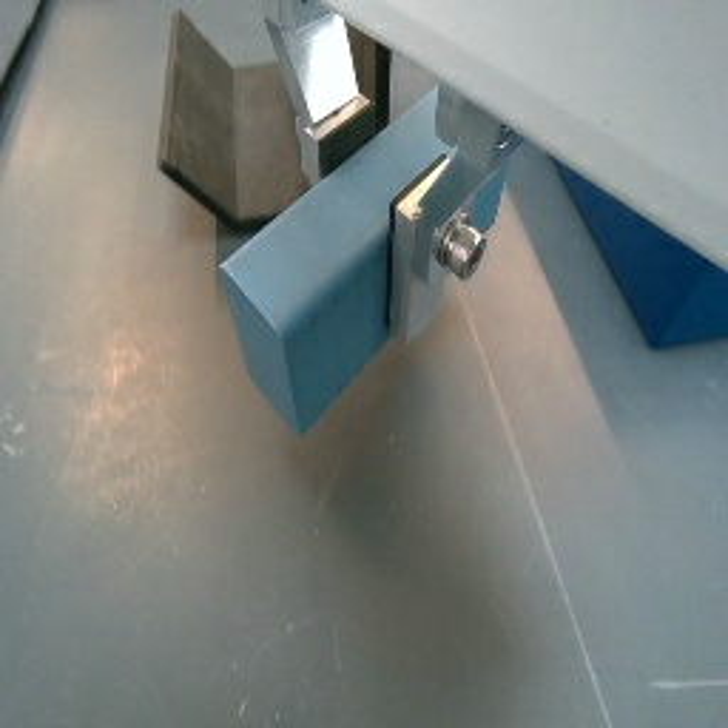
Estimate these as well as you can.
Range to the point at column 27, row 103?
11 in
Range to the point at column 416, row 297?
5 in
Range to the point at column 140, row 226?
9 in
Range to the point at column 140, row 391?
7 in
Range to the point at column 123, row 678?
5 in
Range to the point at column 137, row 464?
7 in
